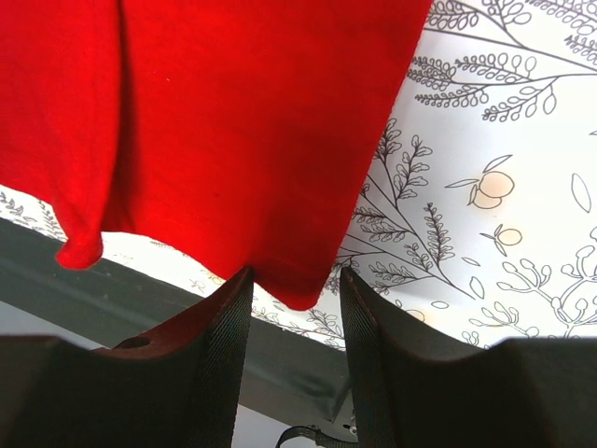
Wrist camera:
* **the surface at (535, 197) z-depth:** 4 in.
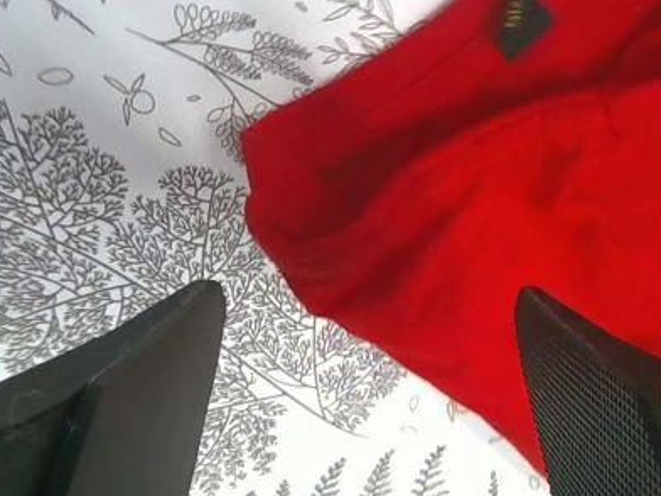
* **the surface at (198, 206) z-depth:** 7 in.
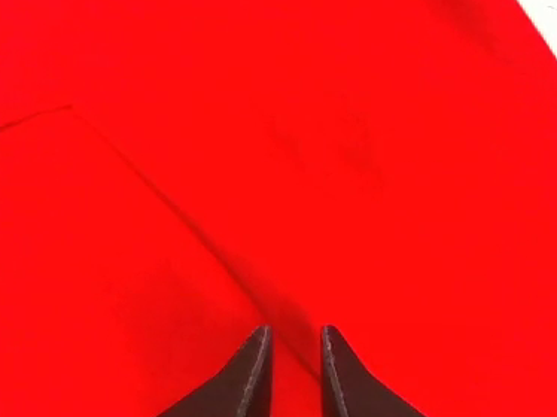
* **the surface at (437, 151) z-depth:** 6 in.
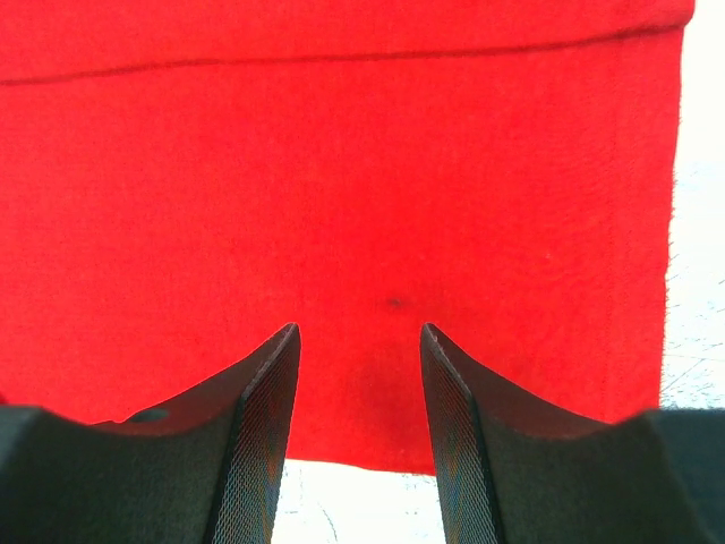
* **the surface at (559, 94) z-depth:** 7 in.
